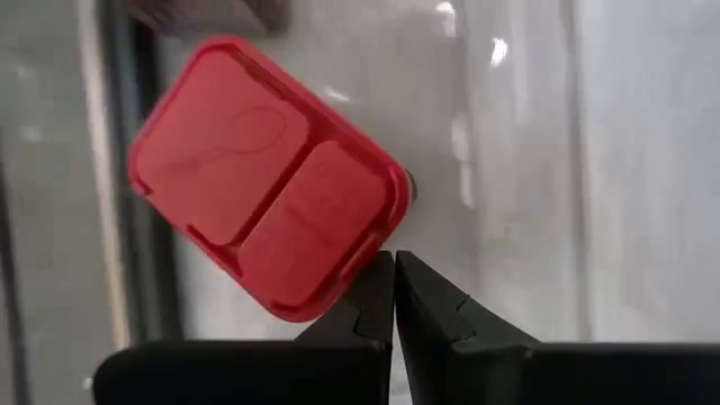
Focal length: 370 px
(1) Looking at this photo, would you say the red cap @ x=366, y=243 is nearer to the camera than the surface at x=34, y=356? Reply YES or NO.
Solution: YES
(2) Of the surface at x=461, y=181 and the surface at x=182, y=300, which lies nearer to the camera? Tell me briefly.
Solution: The surface at x=461, y=181, it seems.
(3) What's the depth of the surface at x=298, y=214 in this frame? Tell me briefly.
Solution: The surface at x=298, y=214 sits about 85 millimetres away.
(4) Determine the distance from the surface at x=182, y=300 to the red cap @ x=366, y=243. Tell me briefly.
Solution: Around 145 millimetres.
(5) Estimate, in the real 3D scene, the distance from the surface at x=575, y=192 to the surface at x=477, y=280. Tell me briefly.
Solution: Looks like 56 millimetres.
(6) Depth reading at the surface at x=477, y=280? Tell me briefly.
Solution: It's about 164 millimetres away.
